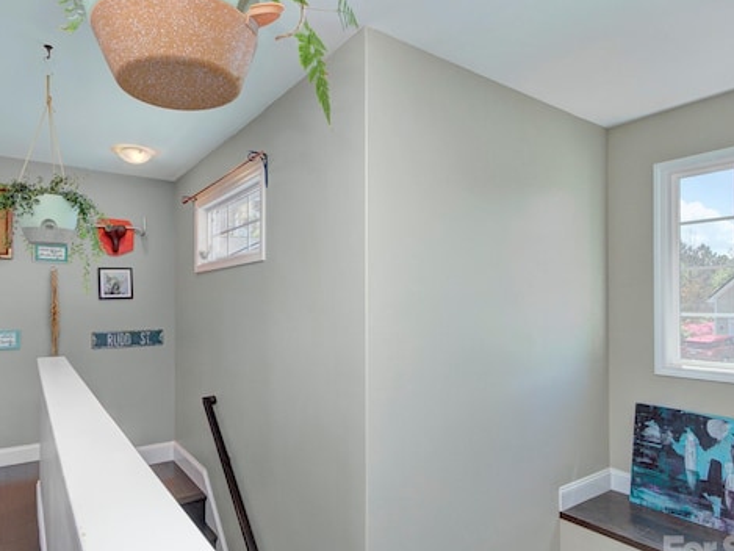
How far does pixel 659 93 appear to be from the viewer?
7.99ft

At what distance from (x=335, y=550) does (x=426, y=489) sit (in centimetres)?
46

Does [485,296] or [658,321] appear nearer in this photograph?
[485,296]

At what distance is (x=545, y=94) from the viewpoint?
7.85 ft

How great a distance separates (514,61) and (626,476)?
7.96ft

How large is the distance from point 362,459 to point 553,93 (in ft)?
6.70

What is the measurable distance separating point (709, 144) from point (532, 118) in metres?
0.94

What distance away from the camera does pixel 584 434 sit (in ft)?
8.59

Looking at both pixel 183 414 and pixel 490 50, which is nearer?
pixel 490 50

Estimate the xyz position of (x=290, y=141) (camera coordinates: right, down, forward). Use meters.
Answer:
(-0.40, -0.68, 2.20)

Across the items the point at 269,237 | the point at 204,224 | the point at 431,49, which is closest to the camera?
the point at 431,49

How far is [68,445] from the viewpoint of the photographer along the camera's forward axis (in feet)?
3.43

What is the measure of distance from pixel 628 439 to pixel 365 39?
2656 mm

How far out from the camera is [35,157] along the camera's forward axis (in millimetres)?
3079

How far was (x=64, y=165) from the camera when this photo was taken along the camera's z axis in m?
3.23

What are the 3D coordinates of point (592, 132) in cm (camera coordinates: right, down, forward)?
(133, -85, 279)

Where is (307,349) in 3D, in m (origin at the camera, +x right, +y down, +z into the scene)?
(-0.29, 0.36, 2.02)

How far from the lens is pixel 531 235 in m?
2.38

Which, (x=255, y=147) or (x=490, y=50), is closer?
(x=490, y=50)

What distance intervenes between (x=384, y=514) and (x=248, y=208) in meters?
1.94

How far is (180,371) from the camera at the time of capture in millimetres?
3588

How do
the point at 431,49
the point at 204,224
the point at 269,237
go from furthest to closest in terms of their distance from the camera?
1. the point at 204,224
2. the point at 269,237
3. the point at 431,49

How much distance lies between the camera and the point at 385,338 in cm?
174
